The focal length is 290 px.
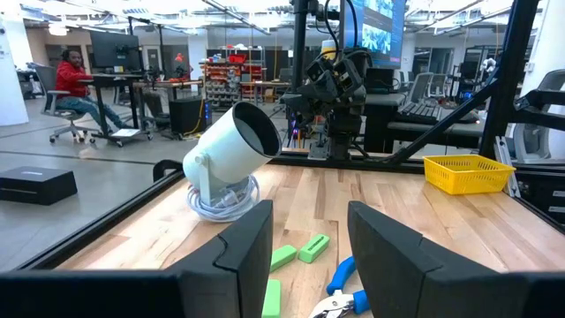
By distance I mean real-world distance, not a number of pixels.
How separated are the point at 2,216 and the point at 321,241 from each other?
7.964 ft

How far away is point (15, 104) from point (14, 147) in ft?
3.626

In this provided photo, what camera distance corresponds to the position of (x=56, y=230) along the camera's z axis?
67.32 inches

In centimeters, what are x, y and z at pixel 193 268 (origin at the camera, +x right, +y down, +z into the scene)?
(-1.9, 2.2, 5.8)

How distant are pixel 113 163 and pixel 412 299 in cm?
296.7

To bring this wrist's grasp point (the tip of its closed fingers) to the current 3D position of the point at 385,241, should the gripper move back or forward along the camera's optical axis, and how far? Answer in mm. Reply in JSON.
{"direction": "back", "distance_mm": 36}

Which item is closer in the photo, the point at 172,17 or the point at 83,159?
the point at 83,159

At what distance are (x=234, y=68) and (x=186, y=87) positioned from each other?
24.77 inches

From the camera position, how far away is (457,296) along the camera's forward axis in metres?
0.047

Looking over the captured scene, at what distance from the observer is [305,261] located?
0.308m

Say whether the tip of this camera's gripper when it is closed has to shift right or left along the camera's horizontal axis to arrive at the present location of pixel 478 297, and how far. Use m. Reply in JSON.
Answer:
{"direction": "right", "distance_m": 0.020}

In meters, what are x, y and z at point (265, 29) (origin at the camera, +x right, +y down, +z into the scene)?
(-0.245, -1.640, 3.532)

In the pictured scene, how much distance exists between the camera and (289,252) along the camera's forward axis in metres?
0.309

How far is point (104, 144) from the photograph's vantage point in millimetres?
3020

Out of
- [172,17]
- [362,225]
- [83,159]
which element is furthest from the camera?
[172,17]

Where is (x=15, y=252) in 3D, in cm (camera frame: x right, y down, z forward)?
(-148.1, 49.6, 155.5)

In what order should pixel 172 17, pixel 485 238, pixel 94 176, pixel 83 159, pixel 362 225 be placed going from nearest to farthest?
pixel 362 225
pixel 485 238
pixel 94 176
pixel 83 159
pixel 172 17

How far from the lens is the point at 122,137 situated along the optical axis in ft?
10.172

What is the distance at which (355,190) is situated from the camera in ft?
1.467

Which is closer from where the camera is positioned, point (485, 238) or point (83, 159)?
point (485, 238)

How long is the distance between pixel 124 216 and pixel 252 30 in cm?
361.4

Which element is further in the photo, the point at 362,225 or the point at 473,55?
the point at 473,55

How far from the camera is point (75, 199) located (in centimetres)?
203.0

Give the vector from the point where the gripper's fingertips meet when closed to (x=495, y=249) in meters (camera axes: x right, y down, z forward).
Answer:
(0.229, 0.081, 0.212)

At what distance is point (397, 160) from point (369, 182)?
153 mm

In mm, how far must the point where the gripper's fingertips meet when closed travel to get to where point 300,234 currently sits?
250

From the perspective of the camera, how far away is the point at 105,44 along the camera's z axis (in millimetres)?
3111
